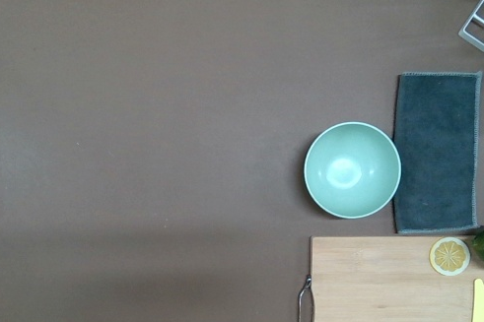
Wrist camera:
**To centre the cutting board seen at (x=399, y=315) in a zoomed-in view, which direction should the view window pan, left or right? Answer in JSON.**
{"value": "right"}

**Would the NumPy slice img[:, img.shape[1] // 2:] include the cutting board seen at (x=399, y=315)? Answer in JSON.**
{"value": "yes"}

